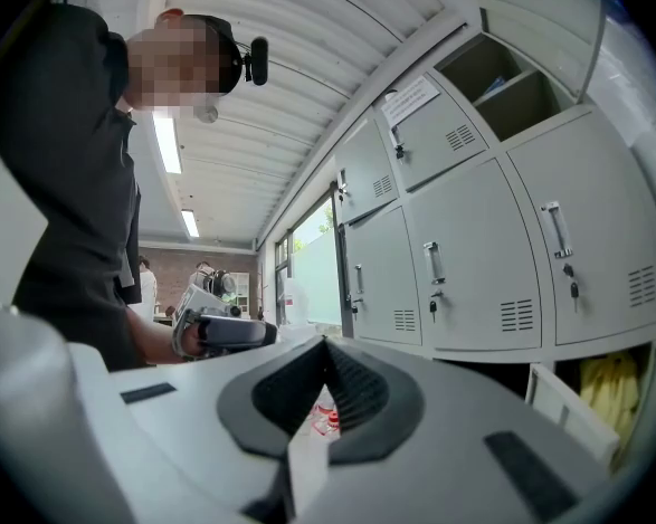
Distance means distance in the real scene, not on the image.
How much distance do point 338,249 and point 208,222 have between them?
10.732 ft

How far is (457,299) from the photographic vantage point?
13.39 inches

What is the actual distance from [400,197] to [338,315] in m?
1.769

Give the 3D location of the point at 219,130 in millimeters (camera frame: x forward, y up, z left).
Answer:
(1377, 1443, 1208)

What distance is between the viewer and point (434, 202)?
398 mm

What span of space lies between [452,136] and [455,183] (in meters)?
0.145

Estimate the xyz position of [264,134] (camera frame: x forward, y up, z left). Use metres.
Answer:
(1.581, 1.450, 0.737)

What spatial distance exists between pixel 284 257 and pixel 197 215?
2.140m

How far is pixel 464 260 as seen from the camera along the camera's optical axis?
1.088 ft

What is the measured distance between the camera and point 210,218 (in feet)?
10.504

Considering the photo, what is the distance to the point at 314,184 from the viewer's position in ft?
7.230

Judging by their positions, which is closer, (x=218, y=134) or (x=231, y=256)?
(x=218, y=134)

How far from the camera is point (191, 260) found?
3810mm

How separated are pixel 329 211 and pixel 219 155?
1668mm

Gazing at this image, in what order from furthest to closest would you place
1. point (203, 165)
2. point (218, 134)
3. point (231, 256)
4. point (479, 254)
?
point (231, 256) → point (203, 165) → point (218, 134) → point (479, 254)

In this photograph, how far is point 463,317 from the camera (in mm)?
325

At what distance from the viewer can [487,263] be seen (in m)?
0.286

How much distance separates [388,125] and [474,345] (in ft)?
2.478

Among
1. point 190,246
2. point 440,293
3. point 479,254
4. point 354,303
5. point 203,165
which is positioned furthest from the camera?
point 190,246

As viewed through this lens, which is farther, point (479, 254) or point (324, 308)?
point (324, 308)

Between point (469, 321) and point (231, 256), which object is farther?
point (231, 256)

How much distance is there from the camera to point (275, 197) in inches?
113.14

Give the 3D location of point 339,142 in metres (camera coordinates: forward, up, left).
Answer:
(1.582, 1.290, -0.117)
